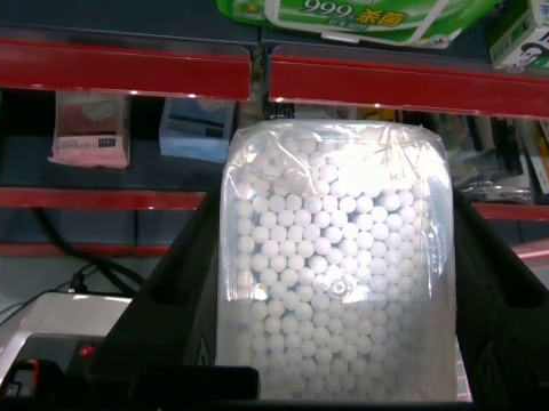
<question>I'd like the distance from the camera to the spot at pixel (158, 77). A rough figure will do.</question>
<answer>301 millimetres.</answer>
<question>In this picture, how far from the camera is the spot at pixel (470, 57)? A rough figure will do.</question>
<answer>293 millimetres.</answer>
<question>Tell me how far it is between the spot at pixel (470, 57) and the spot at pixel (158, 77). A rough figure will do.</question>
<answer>251 millimetres.</answer>
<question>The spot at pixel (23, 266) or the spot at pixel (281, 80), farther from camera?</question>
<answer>The spot at pixel (23, 266).</answer>
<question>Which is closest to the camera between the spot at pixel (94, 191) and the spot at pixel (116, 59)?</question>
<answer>The spot at pixel (116, 59).</answer>
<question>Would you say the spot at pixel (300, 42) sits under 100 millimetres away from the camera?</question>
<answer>No.</answer>
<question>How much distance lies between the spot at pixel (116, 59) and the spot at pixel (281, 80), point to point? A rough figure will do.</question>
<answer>126 millimetres.</answer>
